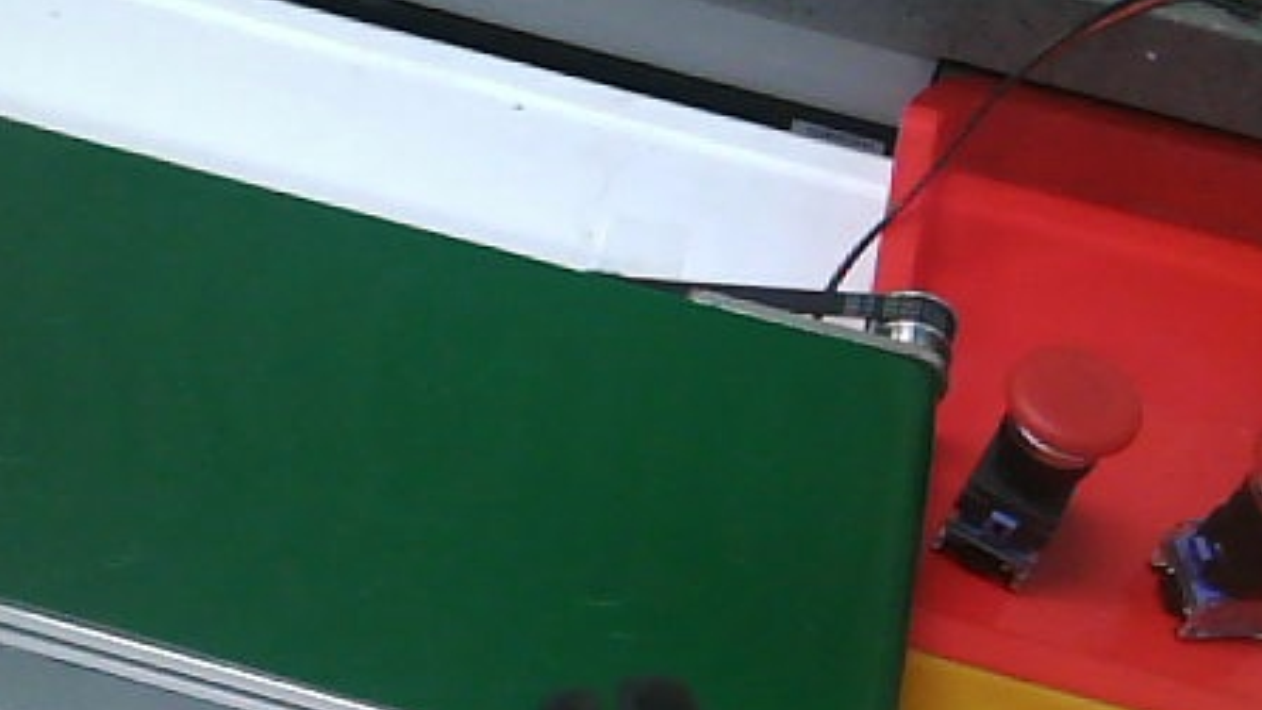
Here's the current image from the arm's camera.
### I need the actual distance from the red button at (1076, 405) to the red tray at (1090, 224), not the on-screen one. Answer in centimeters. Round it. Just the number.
18

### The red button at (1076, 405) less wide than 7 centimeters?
yep

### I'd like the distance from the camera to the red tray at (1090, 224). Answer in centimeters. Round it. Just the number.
54

